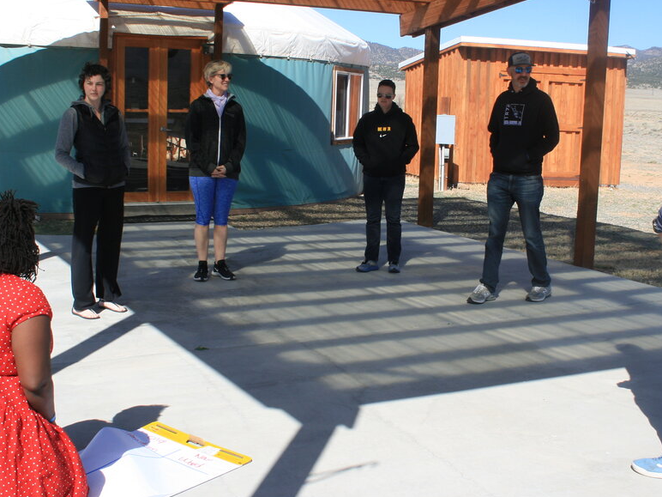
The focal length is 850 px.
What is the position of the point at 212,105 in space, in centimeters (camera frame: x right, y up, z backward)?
(-86, 104, -616)

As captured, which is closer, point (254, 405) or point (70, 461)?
point (70, 461)

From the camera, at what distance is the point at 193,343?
4.70 m

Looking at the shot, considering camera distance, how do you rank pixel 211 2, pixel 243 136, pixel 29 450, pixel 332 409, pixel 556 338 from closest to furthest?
pixel 29 450 < pixel 332 409 < pixel 556 338 < pixel 243 136 < pixel 211 2

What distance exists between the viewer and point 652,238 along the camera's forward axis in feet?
30.8

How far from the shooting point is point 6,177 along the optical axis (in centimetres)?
1065

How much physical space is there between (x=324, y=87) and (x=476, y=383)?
8771 mm

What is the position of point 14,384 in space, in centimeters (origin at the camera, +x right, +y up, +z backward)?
(-93, -40, -254)

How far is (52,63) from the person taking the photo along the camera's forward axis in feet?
34.5

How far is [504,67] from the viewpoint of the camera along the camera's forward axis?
1474 centimetres

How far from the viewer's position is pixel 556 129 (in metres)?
5.58

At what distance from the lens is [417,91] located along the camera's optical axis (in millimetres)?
16707

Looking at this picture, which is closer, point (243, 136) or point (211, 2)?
point (243, 136)

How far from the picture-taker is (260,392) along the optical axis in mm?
3926

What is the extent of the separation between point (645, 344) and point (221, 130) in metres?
3.20

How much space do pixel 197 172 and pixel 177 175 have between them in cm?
521

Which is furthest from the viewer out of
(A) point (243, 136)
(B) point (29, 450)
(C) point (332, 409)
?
(A) point (243, 136)

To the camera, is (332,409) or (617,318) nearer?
(332,409)

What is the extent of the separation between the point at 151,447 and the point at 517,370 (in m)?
1.95

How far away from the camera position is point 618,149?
606 inches

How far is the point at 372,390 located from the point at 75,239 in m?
2.16

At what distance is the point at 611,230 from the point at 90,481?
8162 millimetres

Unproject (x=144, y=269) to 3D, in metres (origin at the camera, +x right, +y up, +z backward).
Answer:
(-1.47, -0.17, -6.77)
